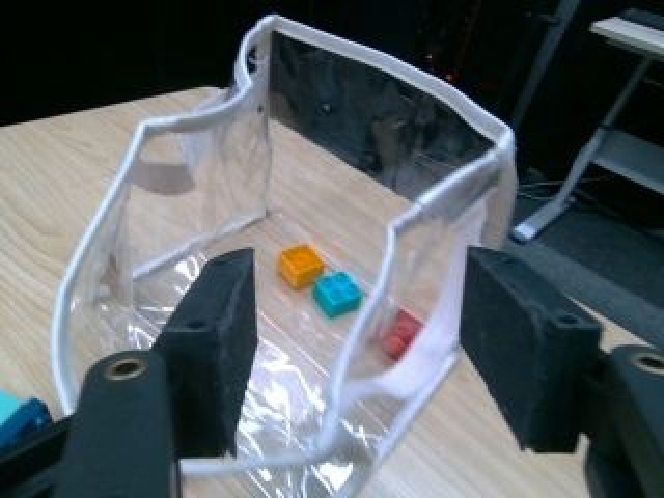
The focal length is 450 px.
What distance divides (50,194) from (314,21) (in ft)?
4.405

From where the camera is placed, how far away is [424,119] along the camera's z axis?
0.307 meters

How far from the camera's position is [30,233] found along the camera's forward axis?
1.308 feet

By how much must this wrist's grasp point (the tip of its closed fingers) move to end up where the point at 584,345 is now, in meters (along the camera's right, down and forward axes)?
(0.031, 0.008, -0.045)

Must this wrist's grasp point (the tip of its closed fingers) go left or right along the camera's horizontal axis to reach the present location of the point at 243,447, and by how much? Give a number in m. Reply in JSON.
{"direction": "left", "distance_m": 0.064}

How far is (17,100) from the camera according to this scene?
39.17 inches

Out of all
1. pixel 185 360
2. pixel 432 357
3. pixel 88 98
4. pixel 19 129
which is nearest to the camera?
pixel 185 360

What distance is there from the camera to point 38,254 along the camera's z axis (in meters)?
0.381

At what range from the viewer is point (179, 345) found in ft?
0.221

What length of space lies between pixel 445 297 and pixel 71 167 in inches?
17.08

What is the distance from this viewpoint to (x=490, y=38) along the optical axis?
189.3 cm

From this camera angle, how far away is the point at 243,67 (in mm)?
275

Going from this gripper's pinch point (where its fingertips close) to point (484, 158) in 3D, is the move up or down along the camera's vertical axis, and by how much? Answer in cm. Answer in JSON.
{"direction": "up", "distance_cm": 5.0}

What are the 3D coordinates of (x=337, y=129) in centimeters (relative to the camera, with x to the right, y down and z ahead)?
(0.4, -9.7, 36.8)

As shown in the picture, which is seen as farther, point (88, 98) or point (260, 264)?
point (88, 98)

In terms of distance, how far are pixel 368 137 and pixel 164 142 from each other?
0.563ft

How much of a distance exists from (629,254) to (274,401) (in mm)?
1924

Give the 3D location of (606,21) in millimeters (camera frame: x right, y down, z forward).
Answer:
(808, -669, 1334)

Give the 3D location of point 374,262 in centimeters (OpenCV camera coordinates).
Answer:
(4.2, 1.4, 45.3)

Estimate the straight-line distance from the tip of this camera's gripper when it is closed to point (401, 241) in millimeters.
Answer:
91

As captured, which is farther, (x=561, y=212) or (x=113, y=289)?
(x=561, y=212)

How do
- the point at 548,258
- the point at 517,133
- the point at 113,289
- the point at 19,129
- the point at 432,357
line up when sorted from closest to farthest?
the point at 432,357, the point at 113,289, the point at 19,129, the point at 548,258, the point at 517,133

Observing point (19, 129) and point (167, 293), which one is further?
point (19, 129)

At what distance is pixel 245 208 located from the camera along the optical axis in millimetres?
446

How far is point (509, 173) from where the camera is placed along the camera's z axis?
236 millimetres

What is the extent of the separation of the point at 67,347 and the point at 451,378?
0.945ft

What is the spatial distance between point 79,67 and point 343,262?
3.227 ft
